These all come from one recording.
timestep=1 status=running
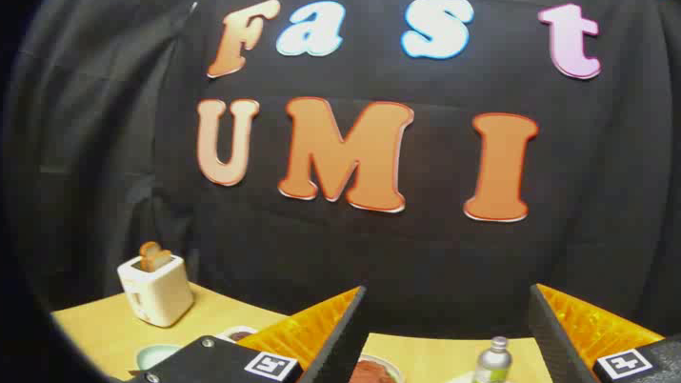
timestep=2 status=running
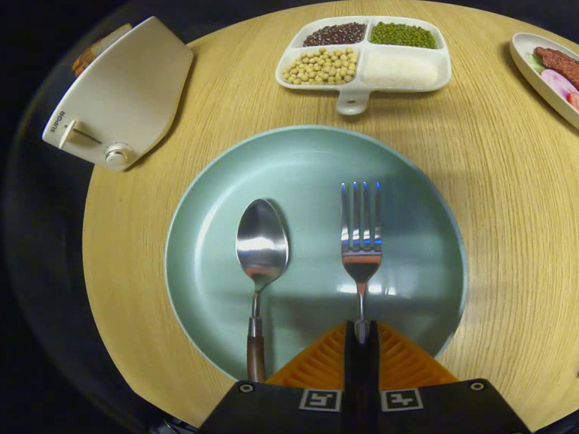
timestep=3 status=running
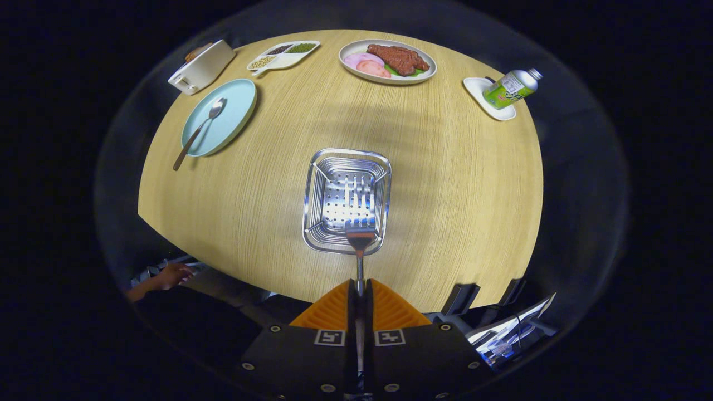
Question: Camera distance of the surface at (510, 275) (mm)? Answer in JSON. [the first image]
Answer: {"result_mm": 714}

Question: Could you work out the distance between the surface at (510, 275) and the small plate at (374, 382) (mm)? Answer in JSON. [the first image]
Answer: {"result_mm": 481}

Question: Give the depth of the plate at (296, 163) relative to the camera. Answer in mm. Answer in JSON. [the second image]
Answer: {"result_mm": 175}

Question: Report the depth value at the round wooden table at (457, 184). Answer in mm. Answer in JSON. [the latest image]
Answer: {"result_mm": 258}

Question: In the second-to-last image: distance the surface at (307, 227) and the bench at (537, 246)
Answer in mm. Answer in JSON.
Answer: {"result_mm": 176}

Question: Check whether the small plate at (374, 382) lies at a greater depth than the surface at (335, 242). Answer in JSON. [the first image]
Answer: {"result": false}

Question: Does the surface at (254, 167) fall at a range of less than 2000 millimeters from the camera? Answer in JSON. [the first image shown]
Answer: {"result": true}

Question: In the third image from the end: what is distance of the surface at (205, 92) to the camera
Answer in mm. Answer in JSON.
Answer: {"result_mm": 1033}

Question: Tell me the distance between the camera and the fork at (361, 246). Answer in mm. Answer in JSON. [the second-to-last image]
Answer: {"result_mm": 138}

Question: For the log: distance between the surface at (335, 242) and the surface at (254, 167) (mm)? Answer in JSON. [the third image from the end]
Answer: {"result_mm": 359}

